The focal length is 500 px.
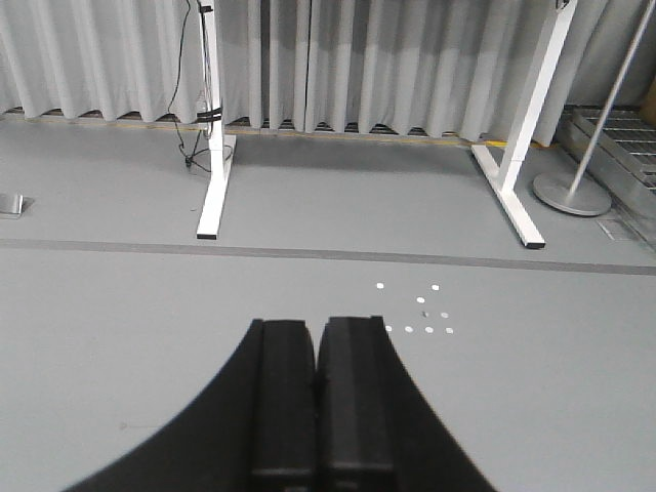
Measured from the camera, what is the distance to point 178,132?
6.875ft

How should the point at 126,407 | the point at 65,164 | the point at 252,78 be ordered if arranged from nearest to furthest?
the point at 126,407
the point at 65,164
the point at 252,78

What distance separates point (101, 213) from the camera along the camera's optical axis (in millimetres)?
1635

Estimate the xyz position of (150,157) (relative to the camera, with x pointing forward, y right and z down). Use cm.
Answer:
(194.7, -64.1, -25.5)

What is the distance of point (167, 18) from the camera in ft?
6.286

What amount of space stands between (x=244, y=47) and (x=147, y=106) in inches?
18.61

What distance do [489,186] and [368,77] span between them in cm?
64.0

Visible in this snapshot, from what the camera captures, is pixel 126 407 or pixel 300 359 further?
pixel 126 407

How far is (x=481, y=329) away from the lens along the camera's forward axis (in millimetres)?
1341

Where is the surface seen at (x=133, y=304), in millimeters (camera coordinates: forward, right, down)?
(1324, -478, 212)

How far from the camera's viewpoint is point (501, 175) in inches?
73.10

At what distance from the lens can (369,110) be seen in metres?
2.110

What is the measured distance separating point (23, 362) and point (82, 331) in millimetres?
138

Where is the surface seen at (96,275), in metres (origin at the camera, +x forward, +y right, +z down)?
(1.406, -0.609, 0.143)

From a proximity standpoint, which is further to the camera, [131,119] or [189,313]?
[131,119]

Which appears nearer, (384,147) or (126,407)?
(126,407)

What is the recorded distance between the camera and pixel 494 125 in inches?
87.65

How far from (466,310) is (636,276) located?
0.593 metres

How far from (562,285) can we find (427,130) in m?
0.938

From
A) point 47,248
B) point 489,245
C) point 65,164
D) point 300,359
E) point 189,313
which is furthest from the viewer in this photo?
point 65,164

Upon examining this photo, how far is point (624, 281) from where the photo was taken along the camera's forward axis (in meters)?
1.538

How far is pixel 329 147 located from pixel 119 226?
2.994 ft

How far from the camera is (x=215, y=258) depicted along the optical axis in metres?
1.492
